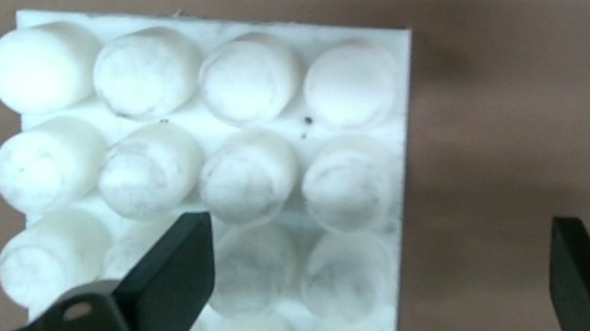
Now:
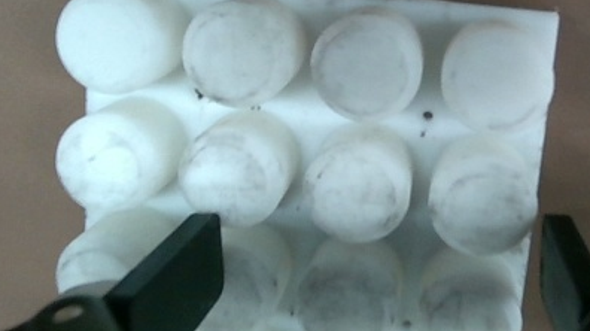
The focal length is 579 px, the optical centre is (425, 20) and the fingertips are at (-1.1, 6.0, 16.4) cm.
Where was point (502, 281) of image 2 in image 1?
[366, 252]
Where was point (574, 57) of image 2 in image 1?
[431, 64]
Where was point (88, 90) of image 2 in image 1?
[21, 113]
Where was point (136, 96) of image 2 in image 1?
[62, 116]
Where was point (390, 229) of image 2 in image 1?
[272, 215]
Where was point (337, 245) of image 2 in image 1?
[232, 230]
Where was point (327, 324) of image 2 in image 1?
[223, 296]
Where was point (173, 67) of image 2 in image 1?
[90, 91]
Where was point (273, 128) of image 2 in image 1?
[176, 137]
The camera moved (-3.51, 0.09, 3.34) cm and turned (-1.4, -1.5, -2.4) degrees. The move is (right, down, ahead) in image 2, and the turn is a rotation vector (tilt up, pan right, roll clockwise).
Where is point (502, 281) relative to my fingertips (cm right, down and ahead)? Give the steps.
In image 1: (366, 252)
Lens distortion: small
Without the rotation = (366, 252) rotated by (1.4, 1.5, 2.4) degrees = (373, 233)
Parallax in x = 373 - 502 = -129 px
Pixels from centre = 373 - 425 = -52 px
Depth = (focal length * move right - pixels from centre * move ahead) / parallax = (579 * (-3.51) - (-52) * 3.34) / (-129) = (-2032.29 - (-173.68)) / (-129) = -1858.61 / (-129) = 14.4 cm
Right of the camera = (x - centre x) * depth / focal length = (502 - 425) * 14.4 / 579 = 1.9 cm
Down from the camera = (y - centre y) * depth / focal length = (281 - 20) * 14.4 / 579 = 6.5 cm
From the fingertips = (right, down, depth) - fingertips = (1.9, 6.5, 14.4) - (-1.1, 6.0, 16.4) = (3.0, 0.5, -2.0) cm
Would the fingertips close on that exact spot? maybe
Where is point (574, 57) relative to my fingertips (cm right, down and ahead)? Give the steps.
In image 1: (431, 64)
Lens distortion: small
Without the rotation = (431, 64) rotated by (1.4, 1.5, 2.4) degrees = (445, 50)
Parallax in x = 445 - 574 = -129 px
Pixels from centre = 445 - 425 = 20 px
Depth = (focal length * move right - pixels from centre * move ahead) / parallax = (579 * (-3.51) - 20 * 3.34) / (-129) = (-2032.29 - 66.8) / (-129) = -2099.09 / (-129) = 16.3 cm
Right of the camera = (x - centre x) * depth / focal length = (574 - 425) * 16.3 / 579 = 4.2 cm
Down from the camera = (y - centre y) * depth / focal length = (57 - 20) * 16.3 / 579 = 1.0 cm
From the fingertips = (right, down, depth) - fingertips = (4.2, 1.0, 16.3) - (-1.1, 6.0, 16.4) = (5.3, -5.0, -0.1) cm
Would the fingertips close on that exact spot? no
